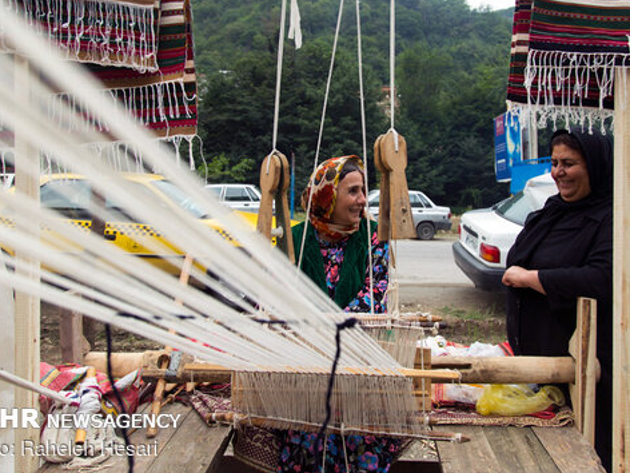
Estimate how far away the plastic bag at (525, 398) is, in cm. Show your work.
Opposite edges: (476, 400), (565, 400)
Physical size: about 31.6 cm
Size in the image = 565 - 476 = 89 px
Focal length: about 530 px
Distance from the camera = focal length * physical size / size in the image = 530 * 31.6 / 89 = 188.2 cm
